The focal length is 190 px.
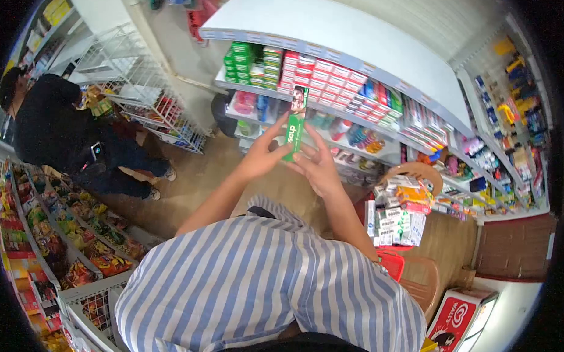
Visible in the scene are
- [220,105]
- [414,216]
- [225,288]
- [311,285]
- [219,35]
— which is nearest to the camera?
[225,288]

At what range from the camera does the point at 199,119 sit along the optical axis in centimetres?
117.3

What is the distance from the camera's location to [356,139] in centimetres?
74.6

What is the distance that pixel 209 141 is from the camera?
4.751 ft

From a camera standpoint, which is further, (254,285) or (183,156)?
(183,156)

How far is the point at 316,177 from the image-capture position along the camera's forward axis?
0.390 metres

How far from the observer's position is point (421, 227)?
29.99 inches

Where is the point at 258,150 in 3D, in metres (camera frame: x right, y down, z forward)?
(-0.046, -0.050, 0.367)

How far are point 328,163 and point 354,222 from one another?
5.65 inches

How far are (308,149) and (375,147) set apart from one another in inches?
19.32

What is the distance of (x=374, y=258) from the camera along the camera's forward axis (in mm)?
388

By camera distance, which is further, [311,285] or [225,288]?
[311,285]

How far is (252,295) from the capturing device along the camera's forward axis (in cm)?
16.2

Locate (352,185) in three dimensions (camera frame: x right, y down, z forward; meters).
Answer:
(0.544, 0.073, 1.376)

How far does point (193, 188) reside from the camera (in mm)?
1423

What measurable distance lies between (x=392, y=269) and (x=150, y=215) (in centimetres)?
180.1

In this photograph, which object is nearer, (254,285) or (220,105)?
(254,285)

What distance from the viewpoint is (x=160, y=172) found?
1254 millimetres

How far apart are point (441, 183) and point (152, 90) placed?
1462 mm

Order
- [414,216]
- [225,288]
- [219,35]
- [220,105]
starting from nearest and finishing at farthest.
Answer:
[225,288] < [219,35] < [414,216] < [220,105]

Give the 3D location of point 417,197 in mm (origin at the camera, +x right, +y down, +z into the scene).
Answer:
(605, 97, 674)

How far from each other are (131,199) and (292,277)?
1612 millimetres

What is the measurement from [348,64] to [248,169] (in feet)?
1.101
